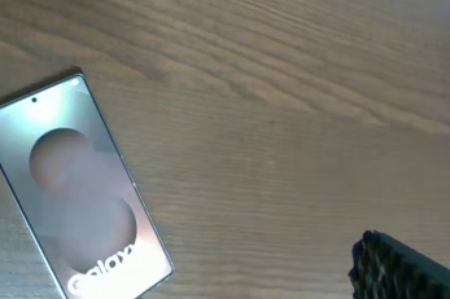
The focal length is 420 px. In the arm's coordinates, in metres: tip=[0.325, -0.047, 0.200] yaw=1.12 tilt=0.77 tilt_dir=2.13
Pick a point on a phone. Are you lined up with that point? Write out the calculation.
Phone: at (56, 153)
Spot straight below the gripper: (20, 205)
Gap right in the picture ≈ 0.021 m
Gap up in the picture ≈ 0.036 m
Picture right, in the arm's axes = (cos(yaw), sin(yaw)) = (cos(1.12), sin(1.12)) = (0.436, 0.900)
Picture up, in the arm's axes = (-sin(yaw), cos(yaw)) = (-0.900, 0.436)
Move = gap right × picture right + gap up × picture up = 0.021 × (0.436, 0.900) + 0.036 × (-0.900, 0.436) = (-0.023, 0.035) m
Goal = tip + move = (0.325, -0.047) + (-0.023, 0.035) = (0.302, -0.012) m
Length of the move = √((-0.023)² + 0.035²) = 0.042 m
Lined up (within 0.02 m)? 0.042 ≥ 0.02, so no
